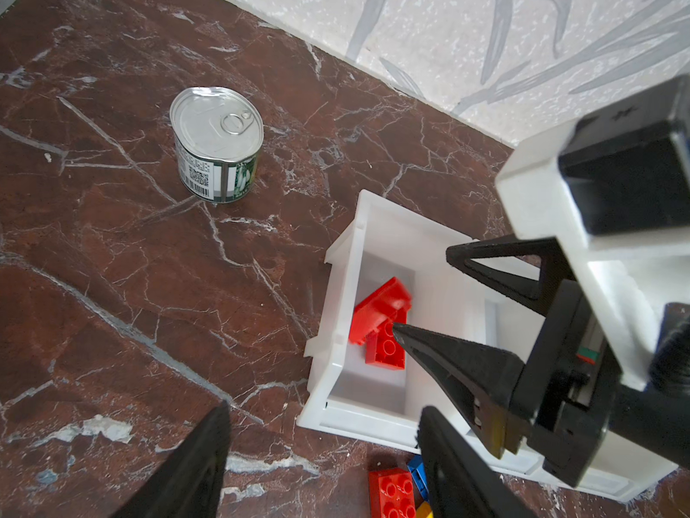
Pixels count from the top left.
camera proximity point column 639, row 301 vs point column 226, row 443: point column 226, row 443
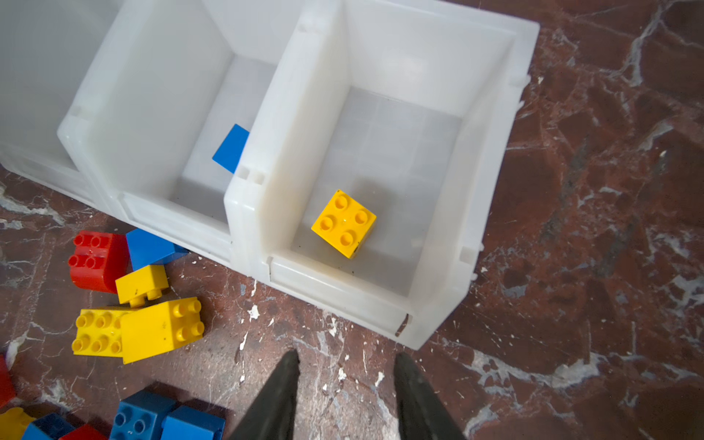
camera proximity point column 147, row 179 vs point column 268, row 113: point column 268, row 113
